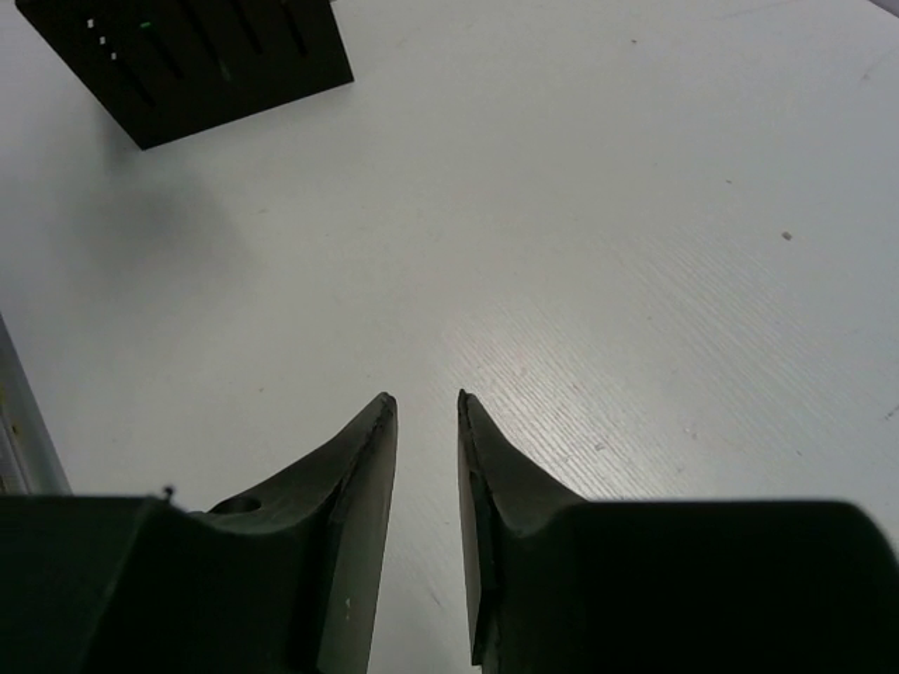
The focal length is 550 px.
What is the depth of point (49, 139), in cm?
47.5
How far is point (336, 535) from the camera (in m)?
0.080
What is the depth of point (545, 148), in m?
0.417
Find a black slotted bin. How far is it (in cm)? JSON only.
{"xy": [176, 69], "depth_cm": 40.5}
